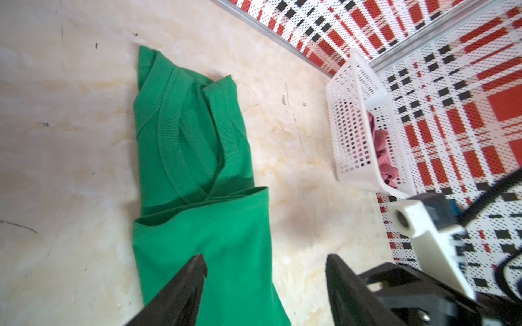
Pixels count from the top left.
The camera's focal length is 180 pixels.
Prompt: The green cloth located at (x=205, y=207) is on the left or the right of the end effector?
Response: left

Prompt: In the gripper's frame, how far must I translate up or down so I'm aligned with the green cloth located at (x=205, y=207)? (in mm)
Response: down 37 mm

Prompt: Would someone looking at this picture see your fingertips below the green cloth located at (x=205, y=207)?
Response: yes

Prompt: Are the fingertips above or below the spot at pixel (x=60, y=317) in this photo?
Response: above

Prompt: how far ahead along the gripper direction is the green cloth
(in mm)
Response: around 89 mm

